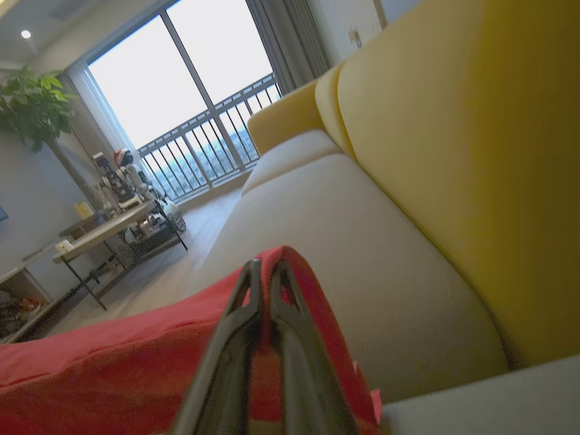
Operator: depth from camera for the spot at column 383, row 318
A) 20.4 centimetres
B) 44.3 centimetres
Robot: B)
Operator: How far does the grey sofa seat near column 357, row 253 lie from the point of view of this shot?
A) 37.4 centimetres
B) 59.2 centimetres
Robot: B)
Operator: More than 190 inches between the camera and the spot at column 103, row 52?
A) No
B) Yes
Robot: A)
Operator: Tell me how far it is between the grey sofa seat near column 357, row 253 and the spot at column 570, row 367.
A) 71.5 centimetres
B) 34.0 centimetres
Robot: B)
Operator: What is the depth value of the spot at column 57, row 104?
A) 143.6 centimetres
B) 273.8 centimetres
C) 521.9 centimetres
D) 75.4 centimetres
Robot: B)
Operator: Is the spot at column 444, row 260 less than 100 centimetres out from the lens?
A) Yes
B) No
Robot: A)
